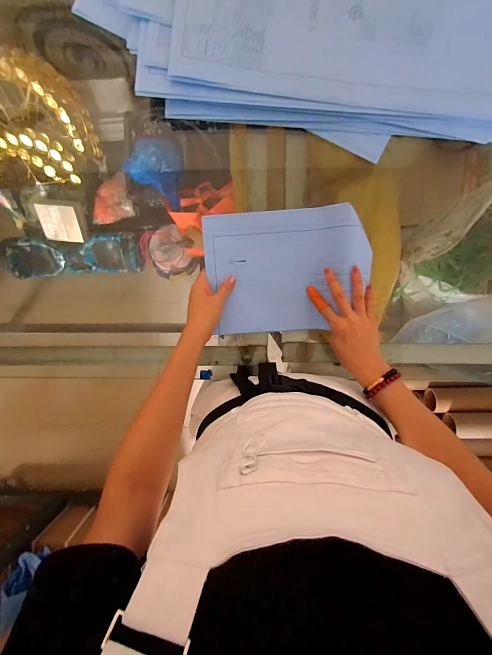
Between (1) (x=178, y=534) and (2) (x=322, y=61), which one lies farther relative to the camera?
(2) (x=322, y=61)

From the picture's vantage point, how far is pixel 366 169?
703 millimetres

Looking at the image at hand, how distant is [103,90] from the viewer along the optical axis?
1.31 metres

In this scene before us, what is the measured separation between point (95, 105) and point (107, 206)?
45.3 centimetres

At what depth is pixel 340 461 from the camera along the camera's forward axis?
10.08 inches

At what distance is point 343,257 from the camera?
51.4 cm

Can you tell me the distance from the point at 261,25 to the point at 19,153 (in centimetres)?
115.3

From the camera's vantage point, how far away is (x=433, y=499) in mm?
220

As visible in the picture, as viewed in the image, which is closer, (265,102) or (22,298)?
(265,102)

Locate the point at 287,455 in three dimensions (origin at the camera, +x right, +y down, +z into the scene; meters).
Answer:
(0.035, 0.109, 0.261)

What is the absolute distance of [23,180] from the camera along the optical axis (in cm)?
127.4

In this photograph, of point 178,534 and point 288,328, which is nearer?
point 178,534

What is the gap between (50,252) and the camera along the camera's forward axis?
56.29 inches

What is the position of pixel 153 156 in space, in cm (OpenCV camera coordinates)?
(-32.2, -59.7, 106.8)

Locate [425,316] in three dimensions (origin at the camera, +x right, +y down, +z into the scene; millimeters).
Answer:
(663, -42, 1133)

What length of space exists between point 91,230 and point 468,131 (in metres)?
1.42

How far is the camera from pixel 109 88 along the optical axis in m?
1.30

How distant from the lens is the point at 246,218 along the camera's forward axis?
0.54 metres

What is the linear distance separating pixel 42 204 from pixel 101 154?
1.085 feet

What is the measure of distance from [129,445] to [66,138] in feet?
4.41

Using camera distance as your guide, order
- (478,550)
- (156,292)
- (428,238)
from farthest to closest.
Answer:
(156,292) → (428,238) → (478,550)

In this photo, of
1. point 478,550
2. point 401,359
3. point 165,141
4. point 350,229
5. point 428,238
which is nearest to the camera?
point 478,550

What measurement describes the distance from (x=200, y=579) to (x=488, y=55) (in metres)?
0.81
